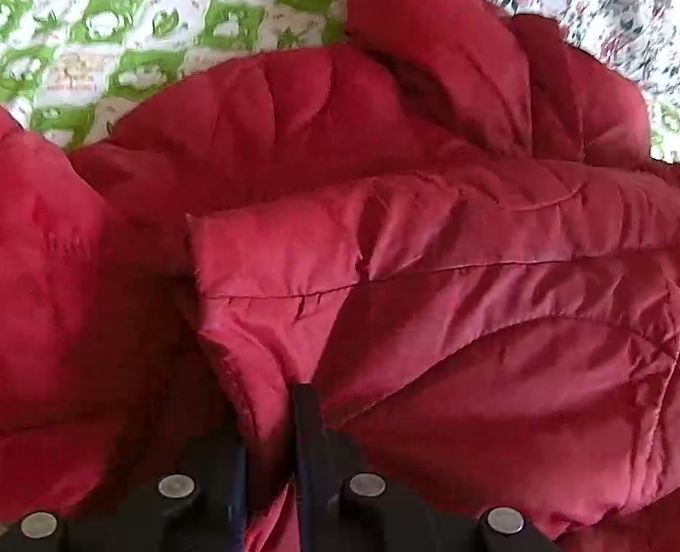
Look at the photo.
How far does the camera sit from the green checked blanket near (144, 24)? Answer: 23.5 cm
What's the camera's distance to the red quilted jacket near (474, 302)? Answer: 14.1 cm
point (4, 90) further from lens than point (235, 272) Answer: yes
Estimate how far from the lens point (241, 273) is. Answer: 10.6 cm
